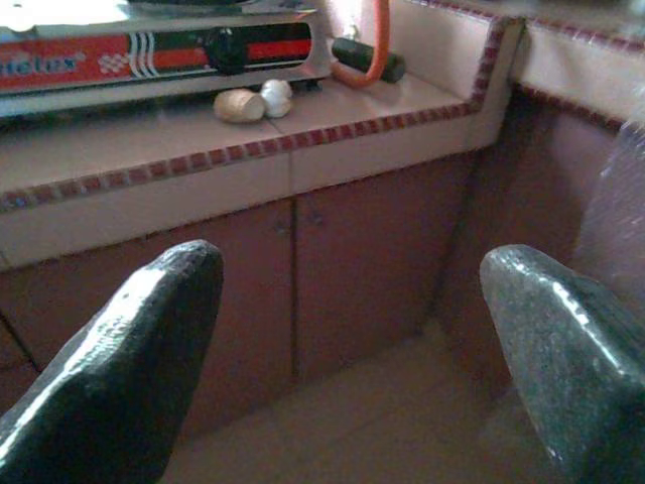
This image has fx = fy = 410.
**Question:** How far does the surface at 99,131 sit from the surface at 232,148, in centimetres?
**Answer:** Estimated: 14.5 cm.

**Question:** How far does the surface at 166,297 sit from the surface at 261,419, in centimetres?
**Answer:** Estimated: 84.4 cm.

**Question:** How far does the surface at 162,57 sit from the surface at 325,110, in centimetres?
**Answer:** Estimated: 19.0 cm.

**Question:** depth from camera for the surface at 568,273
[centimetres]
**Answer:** 7.6 cm, roughly.

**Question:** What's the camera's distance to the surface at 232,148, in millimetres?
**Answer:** Estimated at 414 mm.

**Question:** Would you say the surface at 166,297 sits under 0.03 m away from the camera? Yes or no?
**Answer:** no

